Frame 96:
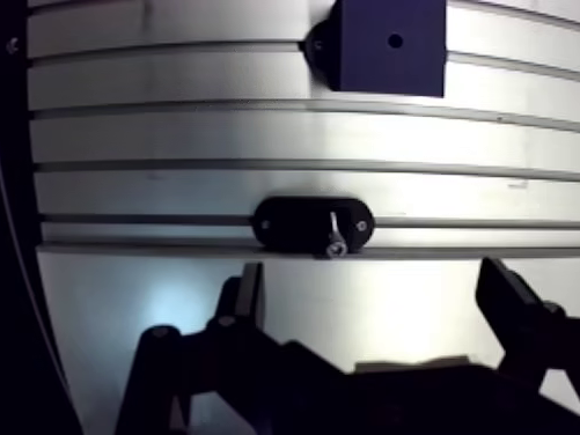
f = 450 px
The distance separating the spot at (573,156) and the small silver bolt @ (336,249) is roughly 25.7 cm.
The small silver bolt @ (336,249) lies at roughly 34.6 cm from the camera.
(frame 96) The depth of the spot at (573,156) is 36.8 cm.
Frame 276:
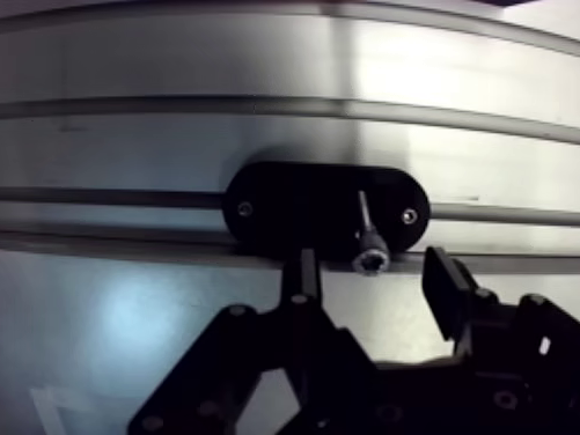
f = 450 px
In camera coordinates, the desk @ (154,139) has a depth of 21.8 cm.
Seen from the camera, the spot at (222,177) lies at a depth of 22.4 cm.
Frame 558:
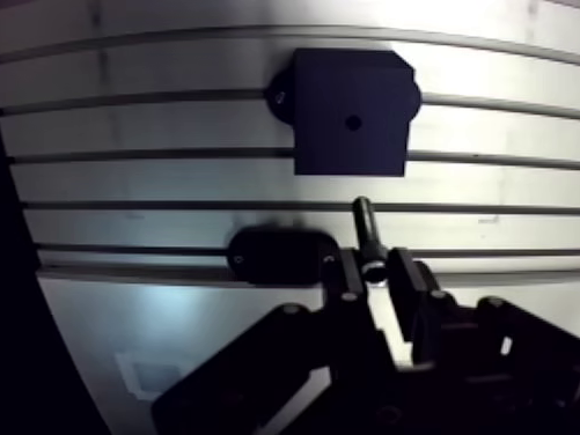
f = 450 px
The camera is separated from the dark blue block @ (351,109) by 26.9 cm.
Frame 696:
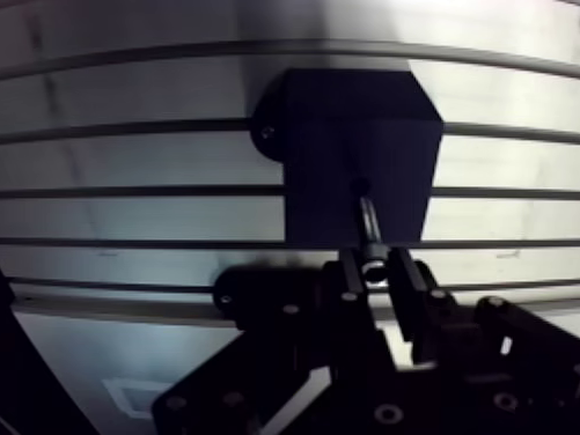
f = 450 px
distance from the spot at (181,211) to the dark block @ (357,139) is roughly 16.2 cm
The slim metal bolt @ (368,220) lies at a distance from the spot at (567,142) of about 19.2 cm.
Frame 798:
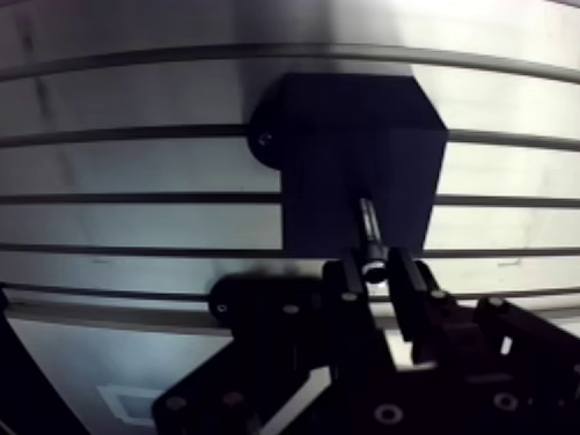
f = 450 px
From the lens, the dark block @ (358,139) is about 18.8 cm away.
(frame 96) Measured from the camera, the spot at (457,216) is 38.7 cm away.
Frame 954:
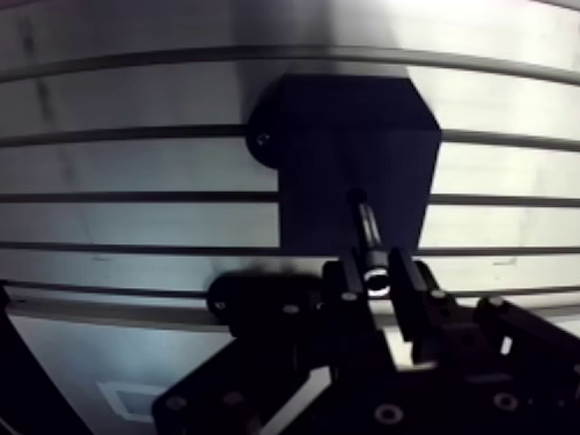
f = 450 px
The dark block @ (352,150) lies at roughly 19.7 cm from the camera.
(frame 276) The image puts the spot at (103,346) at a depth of 24.6 cm.
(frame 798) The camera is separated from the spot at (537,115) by 24.9 cm.
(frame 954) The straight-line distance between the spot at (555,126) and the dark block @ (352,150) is 16.5 cm.
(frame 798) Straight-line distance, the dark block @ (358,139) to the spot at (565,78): 16.5 cm.
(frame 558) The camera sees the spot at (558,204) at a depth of 37.6 cm.
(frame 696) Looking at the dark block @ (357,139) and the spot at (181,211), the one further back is the spot at (181,211).
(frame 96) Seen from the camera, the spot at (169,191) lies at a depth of 38.0 cm.
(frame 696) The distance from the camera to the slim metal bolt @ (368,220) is 19.1 cm.
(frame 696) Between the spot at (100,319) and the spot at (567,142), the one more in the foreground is the spot at (567,142).
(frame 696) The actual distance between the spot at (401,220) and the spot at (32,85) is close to 24.7 cm.
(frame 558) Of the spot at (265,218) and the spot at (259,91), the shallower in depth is the spot at (259,91).
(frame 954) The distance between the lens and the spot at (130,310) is 37.7 cm.
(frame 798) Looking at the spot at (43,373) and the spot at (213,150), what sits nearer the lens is the spot at (213,150).
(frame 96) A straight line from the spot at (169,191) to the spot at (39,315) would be 20.1 cm long.
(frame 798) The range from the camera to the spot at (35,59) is 23.0 cm.
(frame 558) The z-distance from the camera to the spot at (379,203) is 38.3 cm.
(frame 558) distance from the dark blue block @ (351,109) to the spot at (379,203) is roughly 13.2 cm
